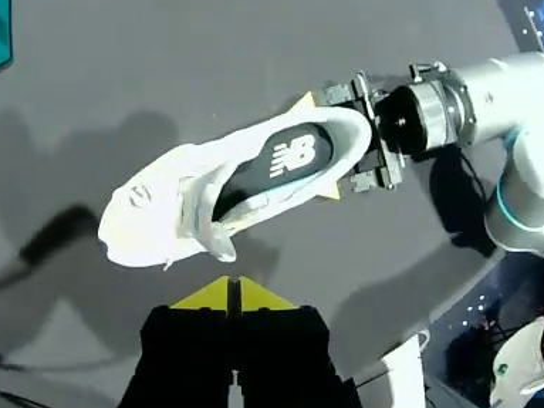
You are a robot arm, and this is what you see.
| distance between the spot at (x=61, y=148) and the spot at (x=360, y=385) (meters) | 0.828 |
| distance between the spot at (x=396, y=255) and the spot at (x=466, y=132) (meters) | 0.201 |
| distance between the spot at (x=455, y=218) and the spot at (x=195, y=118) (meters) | 0.430 |
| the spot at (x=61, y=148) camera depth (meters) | 0.292 |
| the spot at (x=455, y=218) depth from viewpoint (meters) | 0.438 |
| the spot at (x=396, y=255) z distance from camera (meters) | 0.409 |
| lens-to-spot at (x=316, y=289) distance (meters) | 0.380 |
